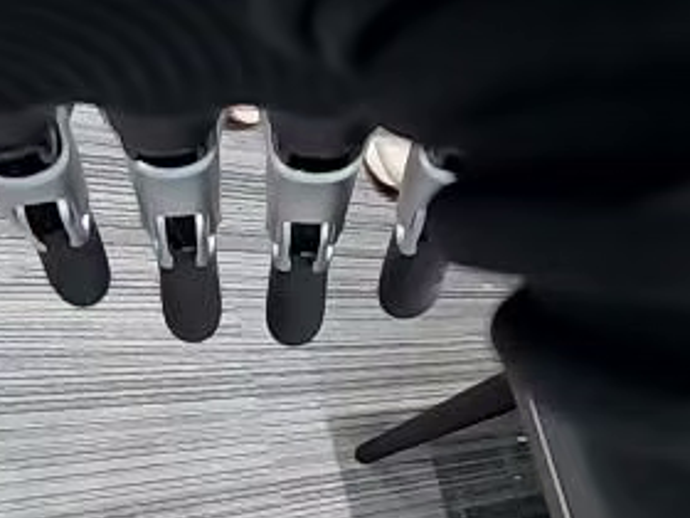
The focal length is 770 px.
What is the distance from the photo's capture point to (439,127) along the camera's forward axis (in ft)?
0.23

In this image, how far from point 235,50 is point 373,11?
0.02m

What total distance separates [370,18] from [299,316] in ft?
0.46

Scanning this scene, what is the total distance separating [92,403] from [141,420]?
5.0 cm

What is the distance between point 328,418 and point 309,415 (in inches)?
1.10

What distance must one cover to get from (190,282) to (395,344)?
80.3 cm

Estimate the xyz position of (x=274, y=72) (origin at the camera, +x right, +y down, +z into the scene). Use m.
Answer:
(-0.007, -0.018, 0.082)

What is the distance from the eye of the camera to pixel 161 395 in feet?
2.34

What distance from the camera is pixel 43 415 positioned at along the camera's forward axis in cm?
63.3

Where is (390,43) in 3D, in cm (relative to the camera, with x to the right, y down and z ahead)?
(0.3, -1.7, 6.8)

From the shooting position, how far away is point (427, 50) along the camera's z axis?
0.217 feet

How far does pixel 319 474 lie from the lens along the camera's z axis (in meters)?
0.80

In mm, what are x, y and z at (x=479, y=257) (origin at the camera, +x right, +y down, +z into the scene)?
(12, 0, 74)

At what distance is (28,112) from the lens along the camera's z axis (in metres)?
0.09

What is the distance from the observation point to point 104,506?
24.91 inches

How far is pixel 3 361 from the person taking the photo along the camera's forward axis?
2.081 ft

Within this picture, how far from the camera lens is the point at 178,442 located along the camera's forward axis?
705 millimetres
